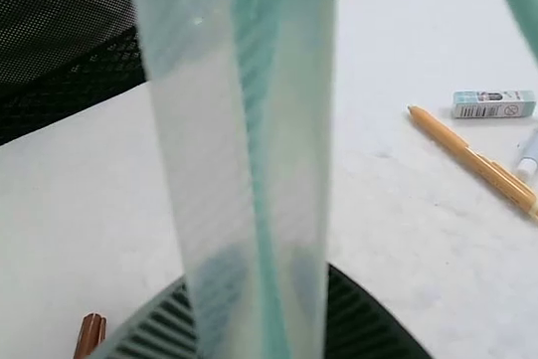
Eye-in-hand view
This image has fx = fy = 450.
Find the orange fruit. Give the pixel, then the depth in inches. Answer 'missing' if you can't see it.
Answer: missing
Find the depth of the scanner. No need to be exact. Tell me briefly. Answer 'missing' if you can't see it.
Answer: missing
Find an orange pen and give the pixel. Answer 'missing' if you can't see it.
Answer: (481, 165)
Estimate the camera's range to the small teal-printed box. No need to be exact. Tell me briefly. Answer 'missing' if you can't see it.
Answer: Looks like 12 inches.
